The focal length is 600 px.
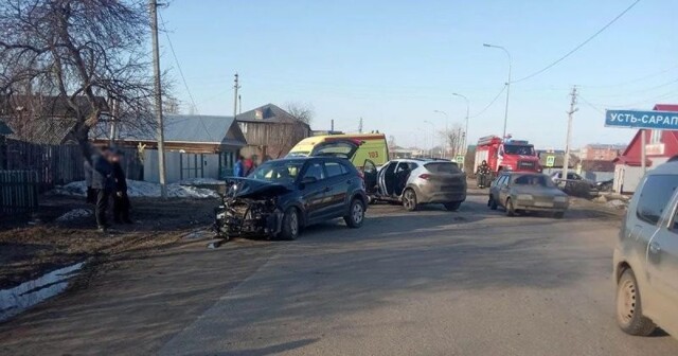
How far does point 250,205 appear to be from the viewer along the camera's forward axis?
1170 centimetres

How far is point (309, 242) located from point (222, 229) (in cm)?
175

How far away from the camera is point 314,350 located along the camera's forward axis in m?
5.34

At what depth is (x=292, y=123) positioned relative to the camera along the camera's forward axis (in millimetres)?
70062

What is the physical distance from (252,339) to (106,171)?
6492 millimetres

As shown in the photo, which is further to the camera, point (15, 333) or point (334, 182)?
point (334, 182)

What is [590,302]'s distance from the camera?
735 cm

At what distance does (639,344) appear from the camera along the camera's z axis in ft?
18.5

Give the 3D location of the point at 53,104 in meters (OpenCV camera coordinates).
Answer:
(-7.77, -2.00, 16.30)

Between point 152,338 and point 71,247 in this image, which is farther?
point 71,247

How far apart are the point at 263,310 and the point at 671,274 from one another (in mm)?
4018

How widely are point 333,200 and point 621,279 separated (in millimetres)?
7921

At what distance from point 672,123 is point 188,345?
21571mm

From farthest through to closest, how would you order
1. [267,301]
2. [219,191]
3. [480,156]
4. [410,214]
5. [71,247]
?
1. [480,156]
2. [219,191]
3. [410,214]
4. [71,247]
5. [267,301]

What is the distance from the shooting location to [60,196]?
19.7 m

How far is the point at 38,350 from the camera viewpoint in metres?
5.36

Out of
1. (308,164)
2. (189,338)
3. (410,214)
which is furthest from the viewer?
(410,214)

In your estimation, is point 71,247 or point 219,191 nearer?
point 71,247

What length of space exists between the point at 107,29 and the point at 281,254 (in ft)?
28.0

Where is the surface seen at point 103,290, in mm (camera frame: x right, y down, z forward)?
(-3032, 1451, 7699)

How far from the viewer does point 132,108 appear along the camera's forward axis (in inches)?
639

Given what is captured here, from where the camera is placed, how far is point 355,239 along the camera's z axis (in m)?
12.4

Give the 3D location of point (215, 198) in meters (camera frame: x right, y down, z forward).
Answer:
(-4.84, 0.81, 23.48)
